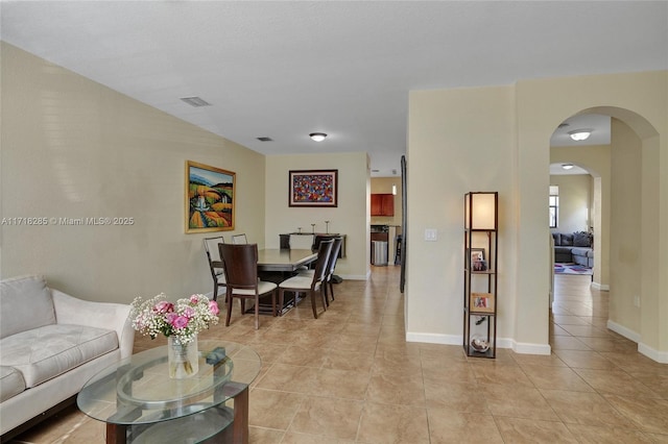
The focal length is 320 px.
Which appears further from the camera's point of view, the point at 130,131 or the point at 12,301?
the point at 130,131

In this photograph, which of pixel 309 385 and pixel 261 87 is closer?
pixel 309 385

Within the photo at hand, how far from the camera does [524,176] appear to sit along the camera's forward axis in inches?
122

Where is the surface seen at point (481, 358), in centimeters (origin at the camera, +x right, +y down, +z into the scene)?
(137, 127, 301)

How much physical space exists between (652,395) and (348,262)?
16.0 ft

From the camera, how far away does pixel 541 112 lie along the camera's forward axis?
3086 millimetres

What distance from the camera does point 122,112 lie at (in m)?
3.51

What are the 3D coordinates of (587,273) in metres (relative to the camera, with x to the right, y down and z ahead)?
(5.94, 1.21, 7.59)

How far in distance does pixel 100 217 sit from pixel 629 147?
5.56 meters

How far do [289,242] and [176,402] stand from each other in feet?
14.9

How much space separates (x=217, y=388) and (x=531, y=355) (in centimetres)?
286

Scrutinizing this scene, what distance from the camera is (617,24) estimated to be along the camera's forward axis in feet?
7.33

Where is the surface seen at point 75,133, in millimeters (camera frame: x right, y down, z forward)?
(-2394, -817, 2998)

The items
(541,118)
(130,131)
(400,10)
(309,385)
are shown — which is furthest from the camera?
(130,131)

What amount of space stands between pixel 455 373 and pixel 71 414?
2.83m

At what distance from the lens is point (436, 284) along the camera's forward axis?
3.39 meters

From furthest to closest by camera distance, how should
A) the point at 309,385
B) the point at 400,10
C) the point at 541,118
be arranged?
the point at 541,118, the point at 309,385, the point at 400,10

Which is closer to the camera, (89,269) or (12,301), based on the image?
(12,301)

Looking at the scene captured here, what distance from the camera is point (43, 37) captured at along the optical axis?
2.39 m

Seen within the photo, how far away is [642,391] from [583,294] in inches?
146

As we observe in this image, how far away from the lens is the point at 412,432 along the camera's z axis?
6.47 ft

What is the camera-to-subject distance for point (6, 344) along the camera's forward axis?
2.05m

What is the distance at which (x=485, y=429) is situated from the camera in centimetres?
199
